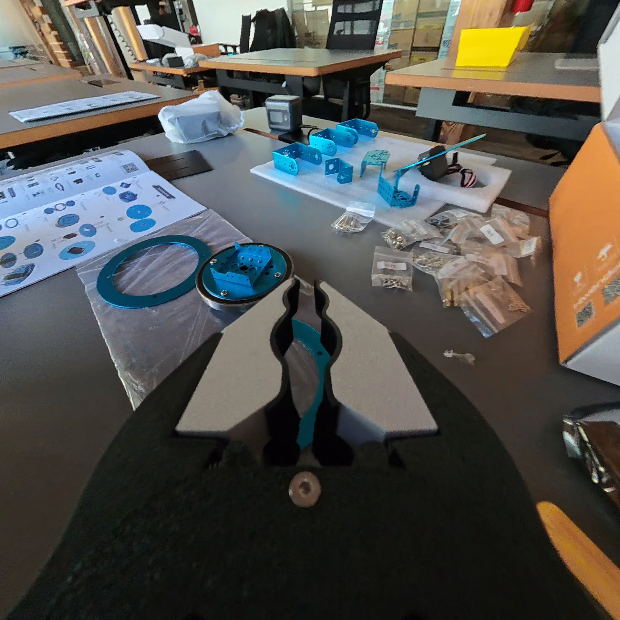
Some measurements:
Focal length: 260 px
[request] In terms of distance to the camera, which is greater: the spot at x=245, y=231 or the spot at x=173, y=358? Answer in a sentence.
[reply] Comparing the spot at x=245, y=231 with the spot at x=173, y=358, the object at greater depth is the spot at x=245, y=231.
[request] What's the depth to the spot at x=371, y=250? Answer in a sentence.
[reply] In this image, the depth of the spot at x=371, y=250 is roughly 29.6 cm.
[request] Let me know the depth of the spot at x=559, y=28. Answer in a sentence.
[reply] The spot at x=559, y=28 is at a depth of 268.1 cm.
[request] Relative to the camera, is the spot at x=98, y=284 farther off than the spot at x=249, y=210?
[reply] no
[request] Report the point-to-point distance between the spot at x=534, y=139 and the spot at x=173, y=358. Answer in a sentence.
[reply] A straight line from the spot at x=534, y=139 to the spot at x=173, y=358 would be 219.1 cm long.
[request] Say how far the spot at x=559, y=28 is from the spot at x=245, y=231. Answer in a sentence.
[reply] The 3D distance between the spot at x=559, y=28 and the spot at x=245, y=231 comes to 451.4 cm.
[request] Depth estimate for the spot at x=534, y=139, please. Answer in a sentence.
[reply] Seen from the camera, the spot at x=534, y=139 lies at a depth of 151.8 cm.
